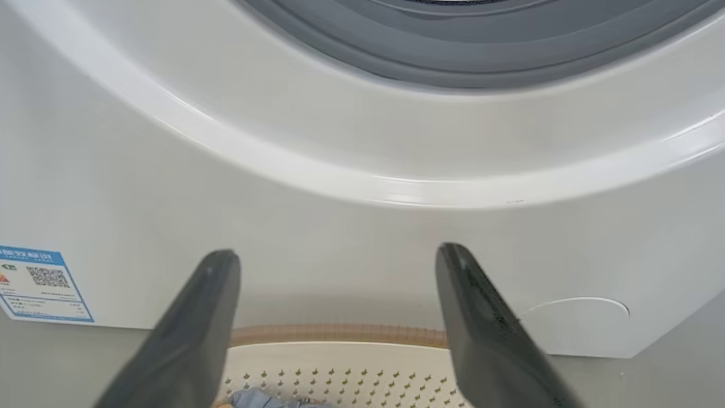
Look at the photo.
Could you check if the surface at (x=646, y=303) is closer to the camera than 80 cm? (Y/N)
Y
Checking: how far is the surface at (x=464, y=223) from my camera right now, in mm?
approximately 330 mm
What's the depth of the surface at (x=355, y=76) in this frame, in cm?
approximately 26 cm
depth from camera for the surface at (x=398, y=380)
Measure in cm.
approximately 39 cm
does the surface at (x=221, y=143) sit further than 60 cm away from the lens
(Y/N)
N
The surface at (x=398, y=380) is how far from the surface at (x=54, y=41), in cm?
approximately 31 cm
